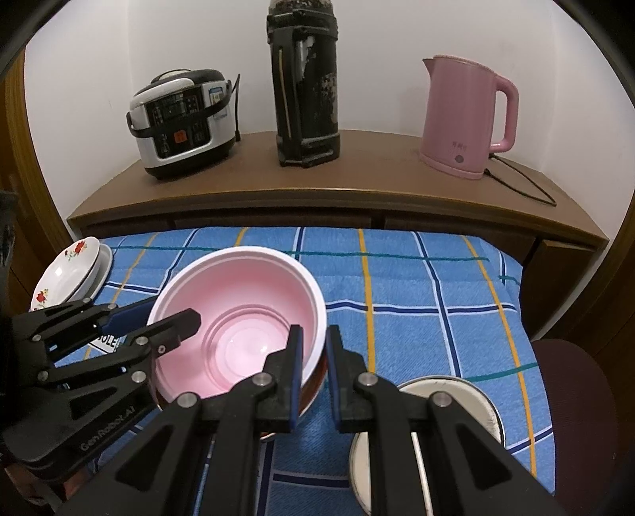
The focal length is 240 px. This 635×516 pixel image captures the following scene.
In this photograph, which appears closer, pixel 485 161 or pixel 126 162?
pixel 485 161

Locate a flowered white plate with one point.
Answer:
(66, 274)

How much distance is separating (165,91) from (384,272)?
1.458 ft

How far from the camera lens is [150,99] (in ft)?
0.88

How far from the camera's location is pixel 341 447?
5.56 inches

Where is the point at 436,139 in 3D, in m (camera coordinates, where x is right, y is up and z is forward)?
(0.232, 0.242, 0.354)

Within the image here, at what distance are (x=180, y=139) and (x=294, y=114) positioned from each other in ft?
0.68

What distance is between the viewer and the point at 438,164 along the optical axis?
373 millimetres

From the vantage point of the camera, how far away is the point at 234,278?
6.80 inches

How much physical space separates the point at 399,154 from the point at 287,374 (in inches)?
19.11

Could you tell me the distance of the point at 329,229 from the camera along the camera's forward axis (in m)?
0.32

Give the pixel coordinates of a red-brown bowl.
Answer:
(314,391)

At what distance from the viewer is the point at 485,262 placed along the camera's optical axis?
262 mm

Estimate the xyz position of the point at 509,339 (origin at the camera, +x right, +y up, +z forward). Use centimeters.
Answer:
(21.1, -7.1, 18.5)

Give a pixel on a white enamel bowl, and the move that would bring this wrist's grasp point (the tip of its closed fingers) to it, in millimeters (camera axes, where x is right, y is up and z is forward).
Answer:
(478,409), offset (111, -55, -15)

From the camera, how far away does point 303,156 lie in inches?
14.15

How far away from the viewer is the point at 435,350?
0.633 feet

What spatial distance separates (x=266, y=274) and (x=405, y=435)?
0.447 ft

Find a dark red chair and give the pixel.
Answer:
(576, 397)

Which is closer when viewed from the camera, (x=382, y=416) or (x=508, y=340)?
(x=382, y=416)
